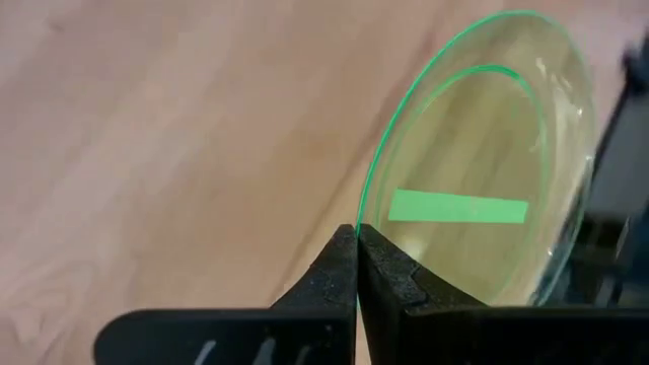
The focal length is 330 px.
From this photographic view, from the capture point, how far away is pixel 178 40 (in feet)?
0.650

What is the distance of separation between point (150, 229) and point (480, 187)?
25.7cm

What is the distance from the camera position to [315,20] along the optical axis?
9.09 inches

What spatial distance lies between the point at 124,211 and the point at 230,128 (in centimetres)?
7.9

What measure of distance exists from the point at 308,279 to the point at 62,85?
0.192 m

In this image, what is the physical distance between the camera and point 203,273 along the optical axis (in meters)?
0.204

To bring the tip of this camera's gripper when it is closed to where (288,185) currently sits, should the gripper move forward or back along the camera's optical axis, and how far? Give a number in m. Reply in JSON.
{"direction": "forward", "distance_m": 0.115}

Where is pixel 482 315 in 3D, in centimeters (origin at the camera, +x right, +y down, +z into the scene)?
(1.7, 1.4, 3.6)

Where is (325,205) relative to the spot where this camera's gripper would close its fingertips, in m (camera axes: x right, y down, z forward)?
(-0.012, -0.005, 0.125)

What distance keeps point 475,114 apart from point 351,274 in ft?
0.856

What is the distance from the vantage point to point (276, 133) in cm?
22.1

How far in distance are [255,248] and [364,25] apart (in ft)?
0.592

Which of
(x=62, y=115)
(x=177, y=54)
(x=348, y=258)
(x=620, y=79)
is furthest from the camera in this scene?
(x=620, y=79)

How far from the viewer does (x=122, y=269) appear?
188 millimetres

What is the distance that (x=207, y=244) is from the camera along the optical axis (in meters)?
0.205

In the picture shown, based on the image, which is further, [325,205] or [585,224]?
[585,224]

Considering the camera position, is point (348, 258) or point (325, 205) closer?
point (348, 258)

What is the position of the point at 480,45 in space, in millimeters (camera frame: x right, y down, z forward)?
(134, -124, 286)

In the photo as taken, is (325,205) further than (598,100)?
No

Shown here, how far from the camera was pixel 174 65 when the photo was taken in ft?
0.647

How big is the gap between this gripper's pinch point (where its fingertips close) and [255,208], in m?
0.121

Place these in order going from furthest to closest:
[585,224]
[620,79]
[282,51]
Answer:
[620,79] > [585,224] > [282,51]

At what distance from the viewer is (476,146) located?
11.21 inches

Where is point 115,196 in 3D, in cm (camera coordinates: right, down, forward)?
(-12.1, 0.6, 18.6)

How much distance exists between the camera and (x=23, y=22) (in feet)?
0.559

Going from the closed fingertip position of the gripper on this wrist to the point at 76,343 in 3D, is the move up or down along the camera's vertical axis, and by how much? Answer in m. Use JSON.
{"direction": "down", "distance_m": 0.068}

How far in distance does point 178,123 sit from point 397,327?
18.3cm
